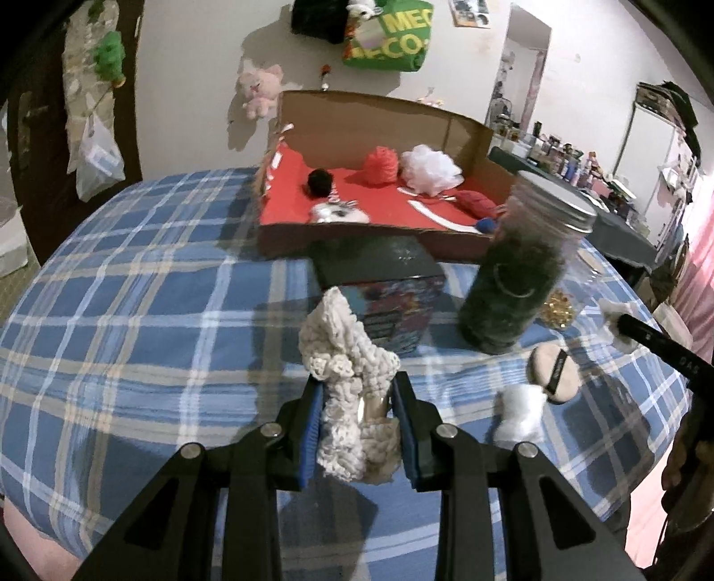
From where the picture was taken, point 166,379 is about 13 centimeters away.
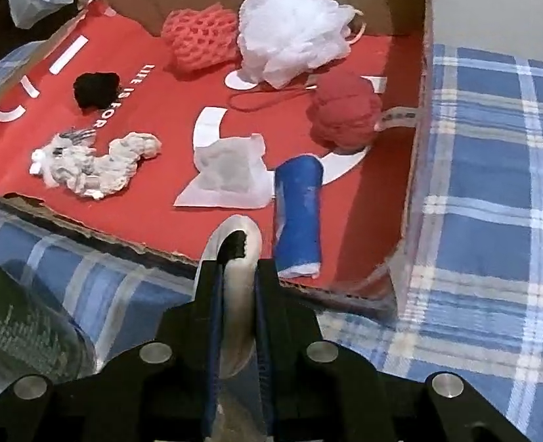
From where the picture was taken, point 540,408 is about 14 centimeters away.
